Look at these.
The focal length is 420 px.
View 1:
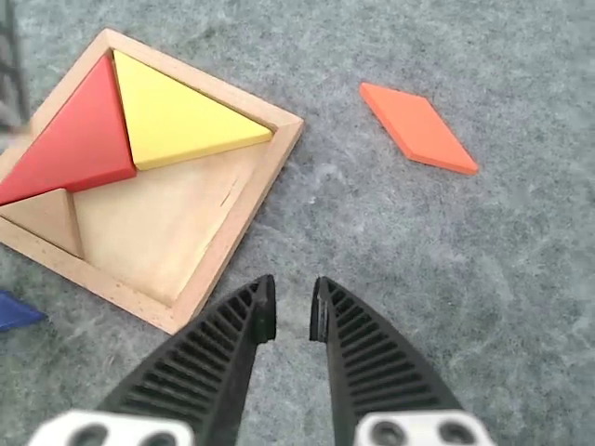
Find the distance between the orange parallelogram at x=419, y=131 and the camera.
about 22.1 cm
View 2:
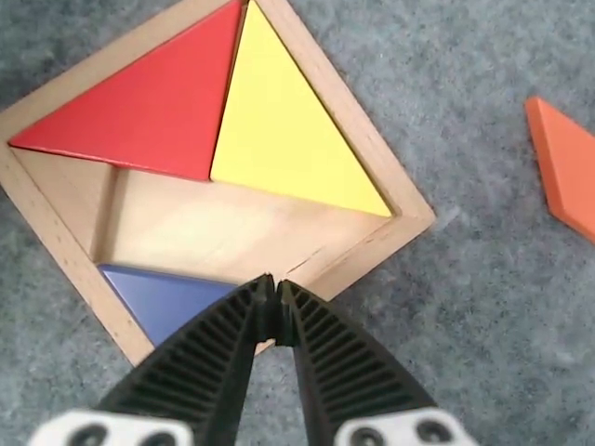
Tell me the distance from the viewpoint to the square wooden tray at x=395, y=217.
about 17.0 cm
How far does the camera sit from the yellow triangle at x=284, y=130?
about 16.3 cm
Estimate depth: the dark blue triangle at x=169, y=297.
about 15.6 cm
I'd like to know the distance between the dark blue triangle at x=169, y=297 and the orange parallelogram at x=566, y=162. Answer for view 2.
about 16.9 cm
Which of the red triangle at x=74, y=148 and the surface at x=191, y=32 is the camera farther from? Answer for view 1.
the surface at x=191, y=32
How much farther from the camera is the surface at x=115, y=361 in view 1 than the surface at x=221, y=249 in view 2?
2.6 cm
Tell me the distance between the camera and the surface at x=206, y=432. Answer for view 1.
about 7.6 cm
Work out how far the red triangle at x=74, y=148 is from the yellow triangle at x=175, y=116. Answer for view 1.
about 5.1 cm
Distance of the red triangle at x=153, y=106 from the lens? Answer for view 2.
about 15.7 cm
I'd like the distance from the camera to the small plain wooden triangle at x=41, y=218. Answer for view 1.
about 19.8 cm
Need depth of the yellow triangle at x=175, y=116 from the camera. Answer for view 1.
about 21.5 cm
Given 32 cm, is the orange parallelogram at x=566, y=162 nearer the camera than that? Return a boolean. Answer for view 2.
true
